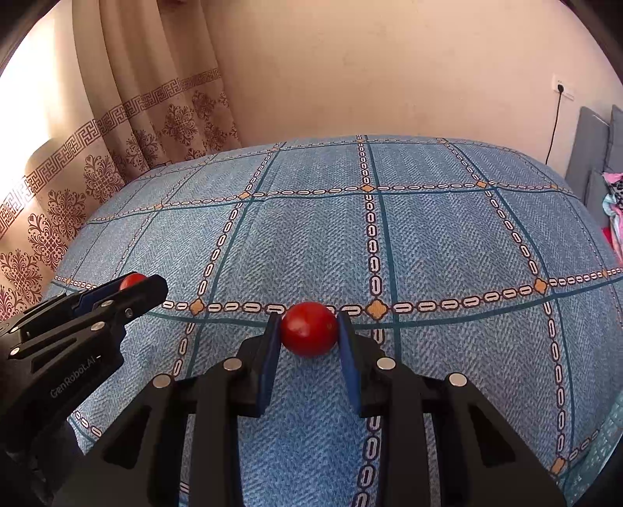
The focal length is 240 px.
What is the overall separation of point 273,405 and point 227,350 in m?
0.047

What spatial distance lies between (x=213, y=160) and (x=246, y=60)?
2.346 ft

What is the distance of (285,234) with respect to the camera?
0.192m

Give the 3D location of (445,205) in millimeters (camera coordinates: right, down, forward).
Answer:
(121, -46, 186)

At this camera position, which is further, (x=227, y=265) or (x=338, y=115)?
(x=338, y=115)

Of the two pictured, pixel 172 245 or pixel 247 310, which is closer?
pixel 247 310

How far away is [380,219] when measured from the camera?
18.6 centimetres

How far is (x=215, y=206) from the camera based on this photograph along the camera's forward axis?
0.783 feet

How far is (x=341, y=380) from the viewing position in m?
0.114

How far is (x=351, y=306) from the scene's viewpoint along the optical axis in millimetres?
141

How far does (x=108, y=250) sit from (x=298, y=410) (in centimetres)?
28.8

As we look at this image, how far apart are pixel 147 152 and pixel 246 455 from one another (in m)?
0.673

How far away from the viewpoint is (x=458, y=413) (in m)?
0.049

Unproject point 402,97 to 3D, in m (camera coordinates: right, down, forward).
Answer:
(0.358, -0.617, 0.724)

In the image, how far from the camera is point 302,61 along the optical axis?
0.680 m

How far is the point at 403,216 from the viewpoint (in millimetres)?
185

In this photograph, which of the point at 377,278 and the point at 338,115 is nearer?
the point at 377,278

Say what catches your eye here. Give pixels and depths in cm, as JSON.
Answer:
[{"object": "bedspread", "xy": [427, 242], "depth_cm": 16.2}]
